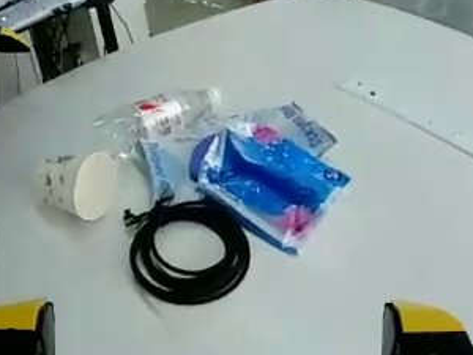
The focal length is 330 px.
Determine the physical width of the white paper cup. Tell me briefly.
=> 5.9 cm
Estimate the distance from the camera to the white paper cup. Answer in a sentence.
=> The white paper cup sits about 30.5 cm away.
